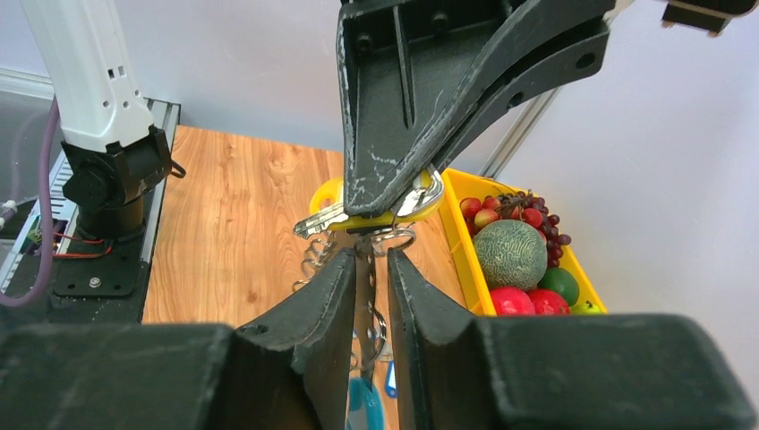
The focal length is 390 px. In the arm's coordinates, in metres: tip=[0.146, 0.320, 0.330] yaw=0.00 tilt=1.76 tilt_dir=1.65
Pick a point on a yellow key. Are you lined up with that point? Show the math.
Yellow key: pixel (380, 218)
Going straight down, the gripper lands at: (360, 259)
Offset right in the image ≈ -0.003 m
Offset up in the image ≈ -0.008 m (measured in the arm's xy plane; from this camera angle, the point appears above the landing spot)
Image right, in the arm's axes = (cos(yaw), sin(yaw)) = (cos(0.00), sin(0.00)) = (1.000, 0.000)
Image up, in the arm's axes = (-sin(yaw), cos(yaw)) = (0.000, 1.000)
Move = offset right × image right + offset up × image up = -0.003 × (1.000, 0.000) + (-0.008) × (0.000, 1.000) = (-0.003, -0.008) m
Target = tip + move = (0.146, 0.320) + (-0.003, -0.008) = (0.143, 0.312) m
Distance to move = √((-0.003)² + (-0.008)²) = 0.009 m
Lined up (within 0.02 m)? 0.009 < 0.02, so yes
